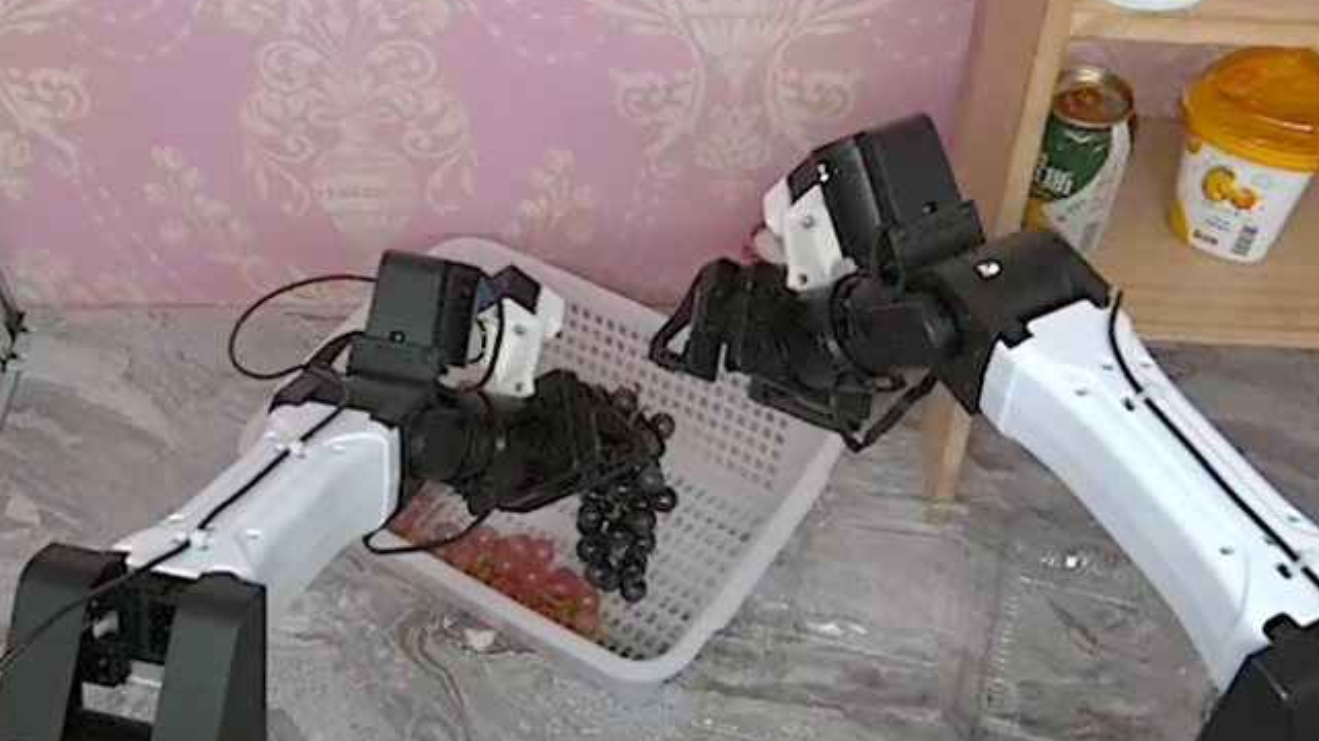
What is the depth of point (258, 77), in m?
1.093
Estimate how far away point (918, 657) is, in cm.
102.9
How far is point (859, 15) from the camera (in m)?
1.047
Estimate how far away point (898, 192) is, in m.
0.743
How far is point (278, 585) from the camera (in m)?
0.644
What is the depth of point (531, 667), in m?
1.027
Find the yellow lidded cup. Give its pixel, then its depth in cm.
(1258, 124), 89.6 cm
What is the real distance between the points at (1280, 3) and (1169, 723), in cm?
46.1
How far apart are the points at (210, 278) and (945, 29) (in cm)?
60.8
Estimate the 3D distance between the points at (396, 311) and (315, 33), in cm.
33.1
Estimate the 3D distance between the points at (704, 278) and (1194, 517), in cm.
32.5
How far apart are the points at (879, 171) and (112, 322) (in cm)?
73.6
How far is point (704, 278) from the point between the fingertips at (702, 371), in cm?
9.7
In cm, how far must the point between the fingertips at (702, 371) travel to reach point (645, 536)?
11.9
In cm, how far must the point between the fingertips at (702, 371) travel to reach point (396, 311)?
20.3
